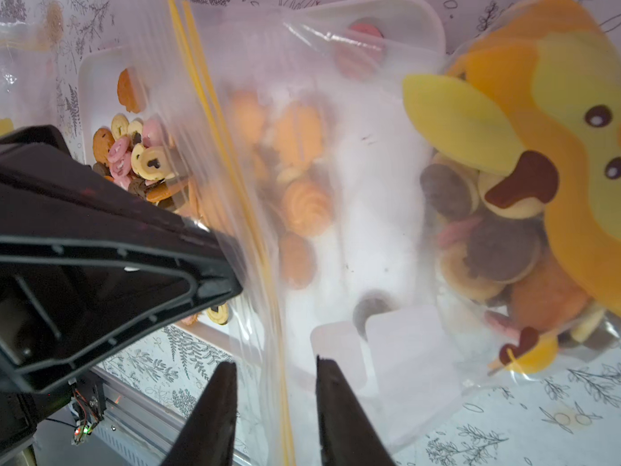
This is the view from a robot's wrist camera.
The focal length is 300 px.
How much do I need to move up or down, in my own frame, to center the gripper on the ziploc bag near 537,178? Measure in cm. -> up: 4.8 centimetres
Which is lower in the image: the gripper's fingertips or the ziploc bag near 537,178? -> the gripper's fingertips
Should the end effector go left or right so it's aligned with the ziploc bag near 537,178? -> right
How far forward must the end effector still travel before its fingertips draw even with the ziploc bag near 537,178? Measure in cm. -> 4.3 centimetres
